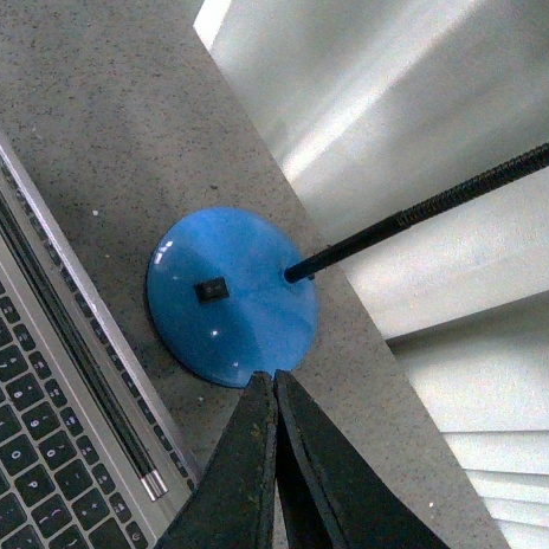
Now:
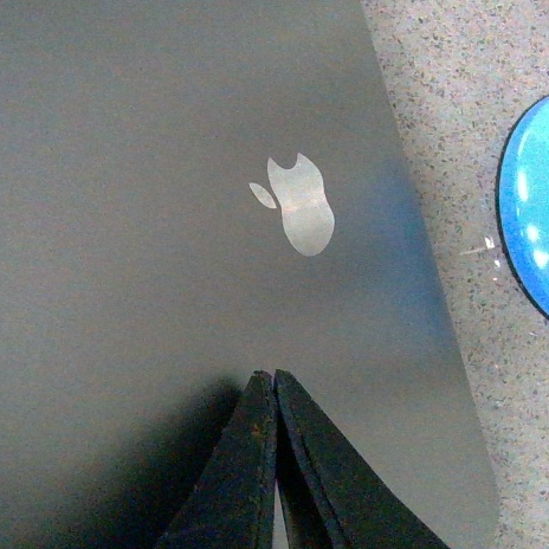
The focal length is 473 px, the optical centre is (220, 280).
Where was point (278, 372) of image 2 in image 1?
on the gripper
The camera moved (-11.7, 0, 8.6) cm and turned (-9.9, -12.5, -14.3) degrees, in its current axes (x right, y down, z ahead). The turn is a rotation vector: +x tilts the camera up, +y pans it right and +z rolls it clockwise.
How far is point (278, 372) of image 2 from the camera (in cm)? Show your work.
In image 1: it moves with the camera, so can't triangulate
Estimated depth ≈ 9.2 cm
